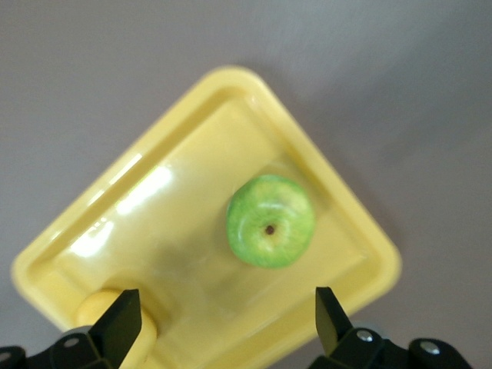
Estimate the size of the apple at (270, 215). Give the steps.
True size ≈ 7.9 cm
Opposite edges: (270, 174), (270, 267)
Size in the image = 267 - 174 = 93 px
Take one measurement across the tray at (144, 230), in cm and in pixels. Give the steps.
True size ≈ 26.8 cm
Opposite edges: (117, 161), (294, 349)
Size in the image = √((294 - 117)² + (349 - 161)²) = 258 px
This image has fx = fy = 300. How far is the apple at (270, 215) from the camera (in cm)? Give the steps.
Depth = focal length · true size / size in the image = 300 · 7.9 / 93 = 25.5 cm
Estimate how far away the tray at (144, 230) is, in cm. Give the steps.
Depth = focal length · true size / size in the image = 300 · 26.8 / 258 = 31.2 cm
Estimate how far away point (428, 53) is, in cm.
26.5
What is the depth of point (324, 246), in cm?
31.7
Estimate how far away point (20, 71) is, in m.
0.287
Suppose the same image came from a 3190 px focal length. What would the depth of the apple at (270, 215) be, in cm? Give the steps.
Depth = focal length · true size / size in the image = 3190 · 7.9 / 93 = 271.0 cm
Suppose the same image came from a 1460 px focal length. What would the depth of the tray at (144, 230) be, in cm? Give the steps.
Depth = focal length · true size / size in the image = 1460 · 26.8 / 258 = 151.7 cm
